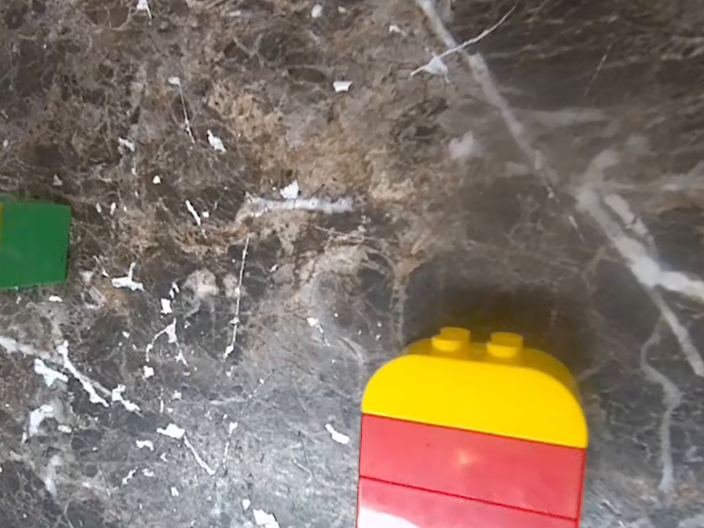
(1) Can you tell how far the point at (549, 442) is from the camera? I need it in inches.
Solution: The camera is 7.2 inches from the point at (549, 442).
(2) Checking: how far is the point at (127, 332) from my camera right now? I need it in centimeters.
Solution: Depth: 25.8 centimeters.
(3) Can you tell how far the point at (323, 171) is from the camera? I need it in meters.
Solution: Maybe 0.230 meters.
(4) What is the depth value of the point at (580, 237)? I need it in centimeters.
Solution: Estimated at 20.8 centimeters.
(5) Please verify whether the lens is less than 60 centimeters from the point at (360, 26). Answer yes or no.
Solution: Yes.
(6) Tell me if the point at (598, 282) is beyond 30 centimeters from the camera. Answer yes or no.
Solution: No.
